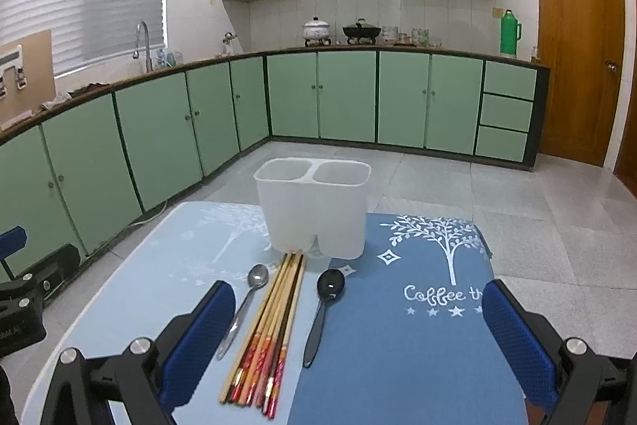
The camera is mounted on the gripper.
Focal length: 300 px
The breadth of the white two-compartment holder is about 14.0 cm.
Along the camera's viewing axis, the white two-compartment holder is 36.5 cm out.
The spoon at (332, 279) lies at roughly 37.0 cm from the camera.
